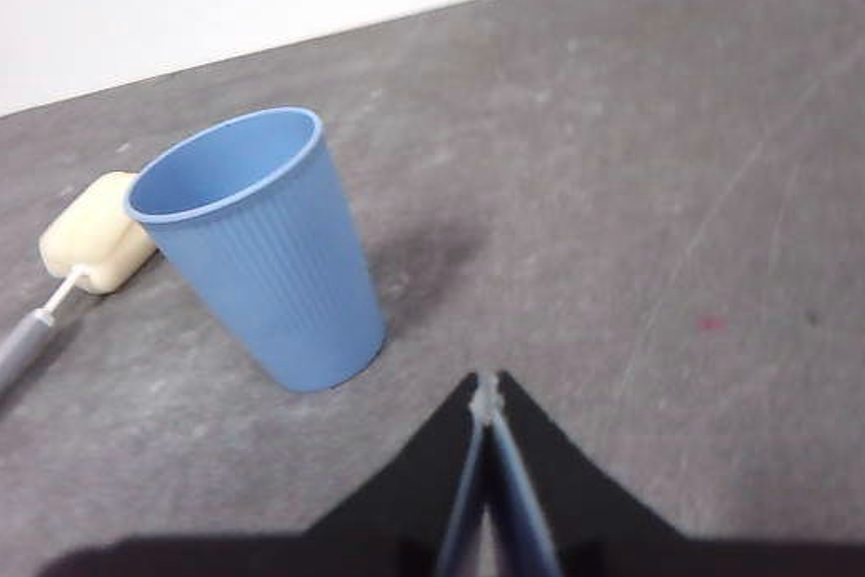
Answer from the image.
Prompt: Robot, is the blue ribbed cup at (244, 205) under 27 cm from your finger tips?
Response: yes

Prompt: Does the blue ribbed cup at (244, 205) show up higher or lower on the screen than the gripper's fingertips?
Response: higher

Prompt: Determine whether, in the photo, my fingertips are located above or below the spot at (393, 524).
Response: above

